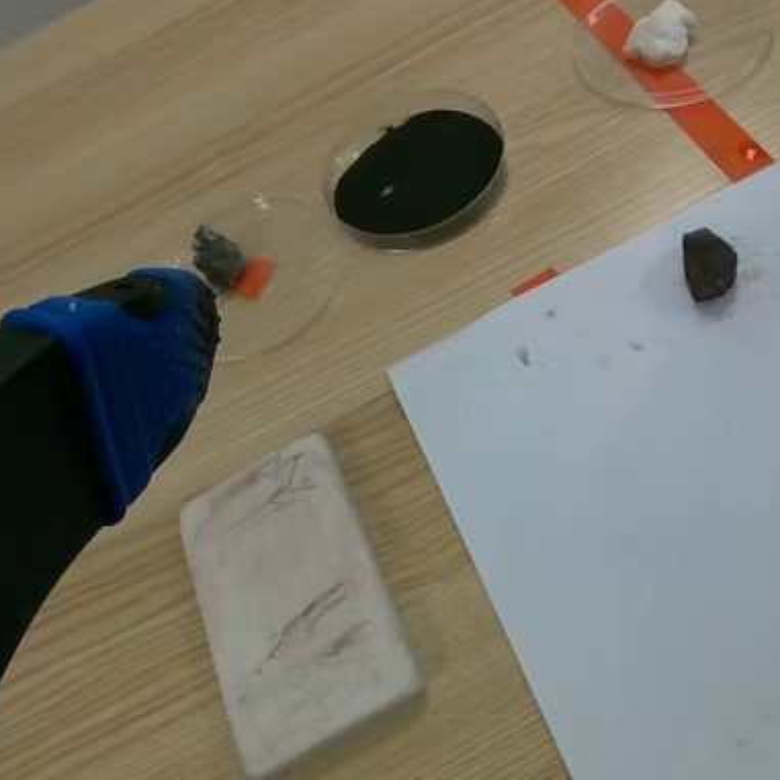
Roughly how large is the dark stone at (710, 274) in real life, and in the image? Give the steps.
Physical span ≈ 2.8 cm
Endpoints: (710, 230), (710, 304)
Span in the image = 304 − 230 = 74 px
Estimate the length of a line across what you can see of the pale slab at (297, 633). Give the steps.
Physical span ≈ 10.1 cm
Endpoints: (233, 474), (339, 737)
Span in the image = √((339 − 233)² + (737 − 474)²) = 284 px
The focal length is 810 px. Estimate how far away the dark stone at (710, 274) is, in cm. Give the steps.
Distance = focal length × physical span ÷ span in the image = 810 × 2.8 ÷ 74 = 30.6 cm
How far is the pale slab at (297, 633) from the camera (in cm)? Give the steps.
Distance = focal length × physical span ÷ span in the image = 810 × 10.1 ÷ 284 = 28.8 cm
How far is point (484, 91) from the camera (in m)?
0.404
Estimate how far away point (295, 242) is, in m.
0.382
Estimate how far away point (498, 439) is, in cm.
30.1
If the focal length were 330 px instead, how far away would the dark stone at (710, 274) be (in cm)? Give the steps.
Distance = focal length × physical span ÷ span in the image = 330 × 2.8 ÷ 74 = 12.5 cm
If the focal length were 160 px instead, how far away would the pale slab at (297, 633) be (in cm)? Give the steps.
Distance = focal length × physical span ÷ span in the image = 160 × 10.1 ÷ 284 = 5.7 cm
